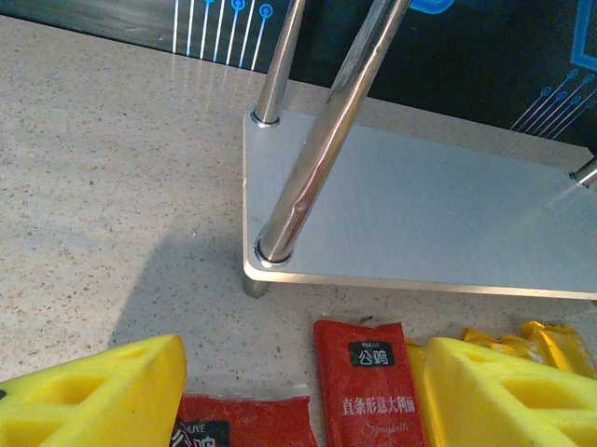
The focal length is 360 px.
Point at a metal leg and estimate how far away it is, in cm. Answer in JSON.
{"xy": [322, 146], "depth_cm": 18.9}
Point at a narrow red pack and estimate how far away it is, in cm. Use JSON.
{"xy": [369, 404], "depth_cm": 27.3}
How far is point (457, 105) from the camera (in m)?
0.632
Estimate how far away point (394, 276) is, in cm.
30.7
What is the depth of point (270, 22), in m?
0.485
